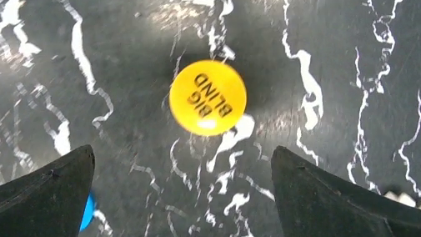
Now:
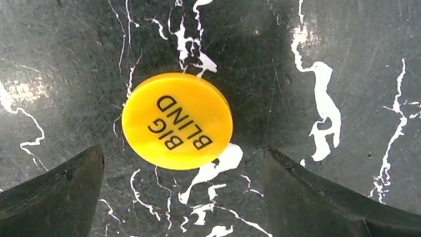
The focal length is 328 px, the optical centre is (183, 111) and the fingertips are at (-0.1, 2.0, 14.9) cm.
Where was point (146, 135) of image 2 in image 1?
[186, 106]
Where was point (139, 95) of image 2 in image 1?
[183, 76]
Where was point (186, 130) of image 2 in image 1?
[214, 101]
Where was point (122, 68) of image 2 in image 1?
[172, 57]
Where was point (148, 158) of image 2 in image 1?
[187, 125]
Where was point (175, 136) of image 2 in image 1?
[206, 105]
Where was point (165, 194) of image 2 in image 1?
[196, 163]
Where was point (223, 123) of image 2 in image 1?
[239, 96]
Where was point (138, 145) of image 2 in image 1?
[180, 115]
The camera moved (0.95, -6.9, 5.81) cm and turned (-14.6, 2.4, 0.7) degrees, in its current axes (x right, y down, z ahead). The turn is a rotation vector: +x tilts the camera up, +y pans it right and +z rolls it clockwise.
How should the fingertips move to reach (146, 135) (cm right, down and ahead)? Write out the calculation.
Same point in image 1: (186, 106)
Lens distortion: small
Without the rotation = (186, 106) rotated by (14.6, -2.4, -0.7) degrees = (171, 20)
Parallax in y = 20 - 135 = -115 px
Pixels from centre = 20 - 111 = -91 px
Depth = (focal length * move down - pixels from centre * move ahead) / parallax = (328 * (-6.9) - (-91) * 5.81) / (-115) = (-2263.2 - (-528.71)) / (-115) = -1734.49 / (-115) = 15.1 cm
Right of the camera = (x - centre x) * depth / focal length = (146 - 183) * 15.1 / 328 = -1.7 cm
Down from the camera = (y - centre y) * depth / focal length = (135 - 111) * 15.1 / 328 = 1.1 cm
Offset = (right, down, depth) - fingertips = (-1.7, 1.1, 15.1) - (-0.1, 2.0, 14.9) = (-1.6, -0.9, 0.2) cm
Is that point where the fingertips would close? maybe
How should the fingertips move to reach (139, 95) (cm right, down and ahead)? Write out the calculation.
Same point in image 1: (183, 76)
Lens distortion: small
Without the rotation = (183, 76) rotated by (14.6, -2.4, -0.7) degrees = (168, -13)
Parallax in y = -13 - 95 = -108 px
Pixels from centre = -13 - 111 = -124 px
Depth = (focal length * move down - pixels from centre * move ahead) / parallax = (328 * (-6.9) - (-124) * 5.81) / (-108) = (-2263.2 - (-720.44)) / (-108) = -1542.76 / (-108) = 14.3 cm
Right of the camera = (x - centre x) * depth / focal length = (139 - 183) * 14.3 / 328 = -1.9 cm
Down from the camera = (y - centre y) * depth / focal length = (95 - 111) * 14.3 / 328 = -0.7 cm
Offset = (right, down, depth) - fingertips = (-1.9, -0.7, 14.3) - (-0.1, 2.0, 14.9) = (-1.8, -2.7, -0.6) cm
Is that point where the fingertips would close? no
